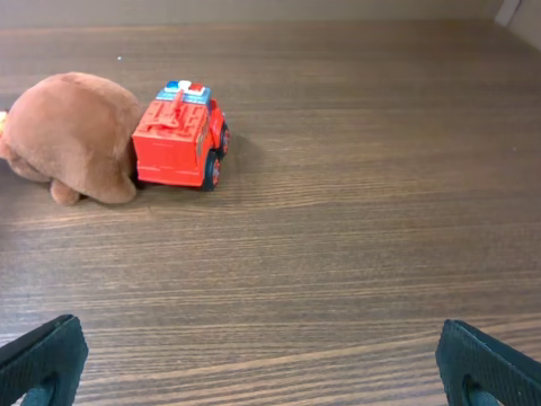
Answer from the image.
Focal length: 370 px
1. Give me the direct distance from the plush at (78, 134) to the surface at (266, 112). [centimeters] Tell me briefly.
Approximately 20.4cm.
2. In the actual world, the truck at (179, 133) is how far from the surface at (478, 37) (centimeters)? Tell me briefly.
I get 55.8cm.
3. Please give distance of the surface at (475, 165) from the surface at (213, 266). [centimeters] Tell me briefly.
Just about 27.6cm.
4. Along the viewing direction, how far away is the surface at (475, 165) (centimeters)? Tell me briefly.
It's about 36.4cm away.
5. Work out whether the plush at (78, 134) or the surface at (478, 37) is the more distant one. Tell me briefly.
I think the surface at (478, 37).
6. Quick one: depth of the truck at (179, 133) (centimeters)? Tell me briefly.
That's 25.7cm.
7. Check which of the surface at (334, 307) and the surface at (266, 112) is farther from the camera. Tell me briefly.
The surface at (266, 112) is further away.
